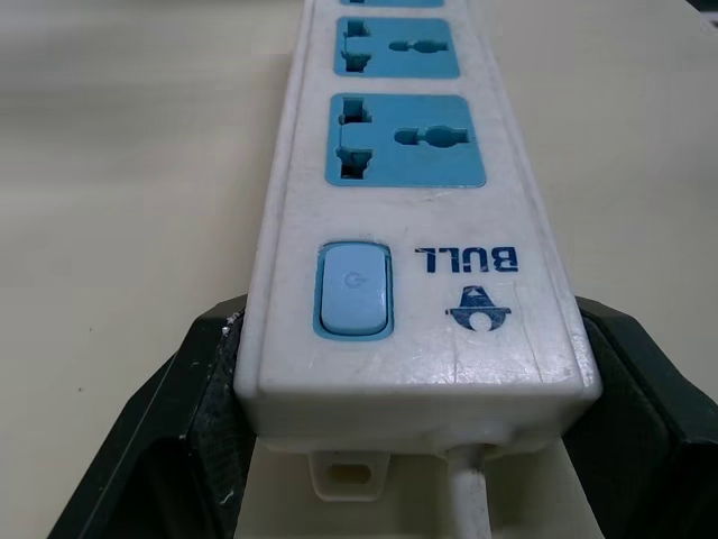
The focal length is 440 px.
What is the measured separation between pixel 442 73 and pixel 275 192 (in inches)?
2.32

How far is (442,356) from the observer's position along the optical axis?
2.69 inches

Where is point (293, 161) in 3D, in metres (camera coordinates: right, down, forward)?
(-0.014, -0.024, 0.095)

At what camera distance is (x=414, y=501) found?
89 millimetres

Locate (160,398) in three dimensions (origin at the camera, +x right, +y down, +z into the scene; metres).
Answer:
(-0.028, 0.018, 0.062)

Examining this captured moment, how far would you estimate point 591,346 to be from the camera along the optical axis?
0.072 metres

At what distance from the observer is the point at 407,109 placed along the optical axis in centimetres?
10.5

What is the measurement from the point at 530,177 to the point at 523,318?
35mm

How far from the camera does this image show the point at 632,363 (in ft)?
0.213

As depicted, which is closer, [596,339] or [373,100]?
[596,339]

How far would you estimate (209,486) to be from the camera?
62 millimetres

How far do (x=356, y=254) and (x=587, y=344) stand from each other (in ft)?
0.133

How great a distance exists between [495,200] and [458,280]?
0.022 metres

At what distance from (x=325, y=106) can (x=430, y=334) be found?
0.064 meters

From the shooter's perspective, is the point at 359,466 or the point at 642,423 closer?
the point at 642,423

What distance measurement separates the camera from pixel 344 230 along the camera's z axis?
0.083m

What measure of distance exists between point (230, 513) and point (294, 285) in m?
0.037

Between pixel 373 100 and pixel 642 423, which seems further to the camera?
pixel 373 100

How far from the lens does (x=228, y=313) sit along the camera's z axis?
0.255 feet

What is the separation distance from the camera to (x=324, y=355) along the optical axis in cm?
6.8

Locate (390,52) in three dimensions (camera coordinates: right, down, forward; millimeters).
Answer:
(9, -60, 121)
